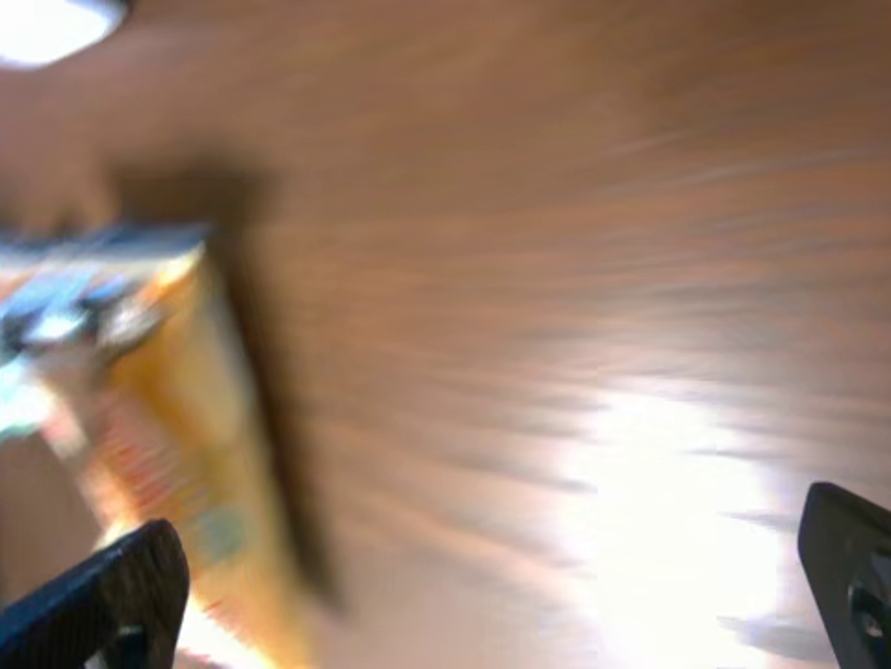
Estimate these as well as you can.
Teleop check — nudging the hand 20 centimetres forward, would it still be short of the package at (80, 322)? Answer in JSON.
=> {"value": false}
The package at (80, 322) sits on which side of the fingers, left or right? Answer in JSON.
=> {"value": "left"}
